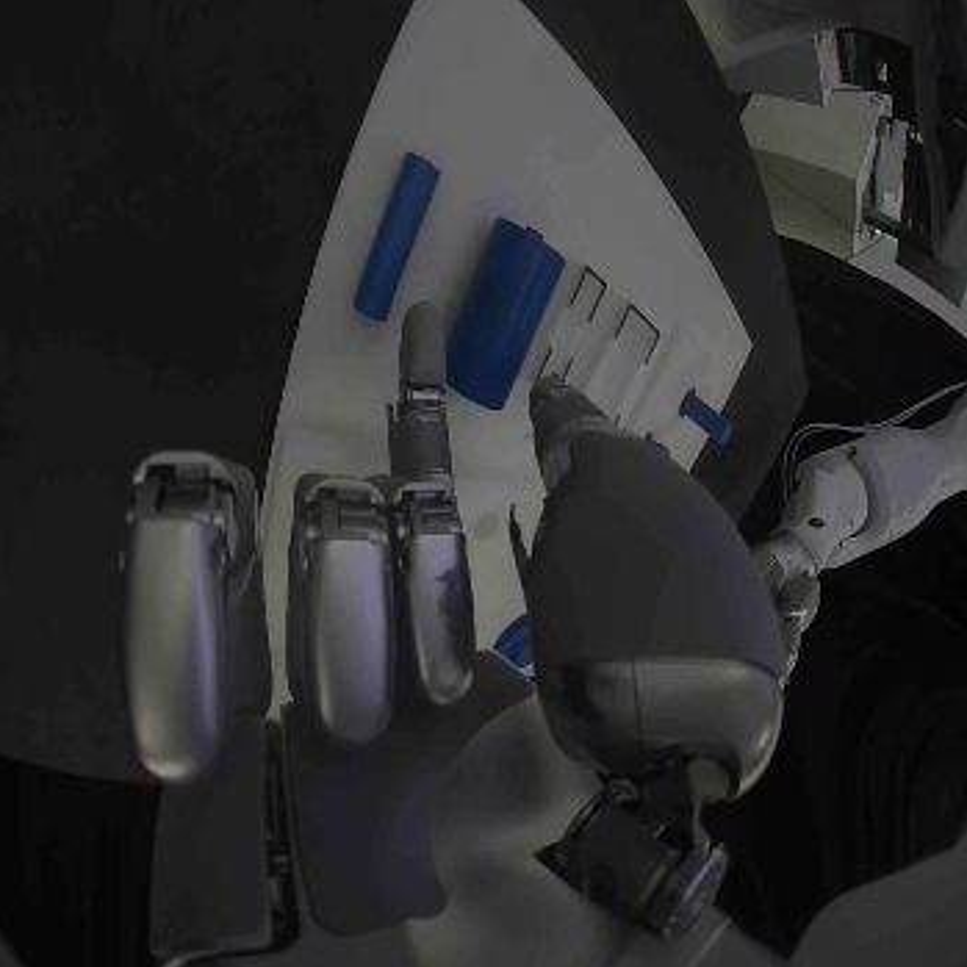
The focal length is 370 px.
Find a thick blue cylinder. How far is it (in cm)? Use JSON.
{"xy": [508, 295], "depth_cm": 14.3}
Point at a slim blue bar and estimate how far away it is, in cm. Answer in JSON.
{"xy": [417, 178], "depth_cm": 12.1}
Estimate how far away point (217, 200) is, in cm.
10.6
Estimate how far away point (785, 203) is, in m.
0.97
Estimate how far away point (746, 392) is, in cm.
36.4
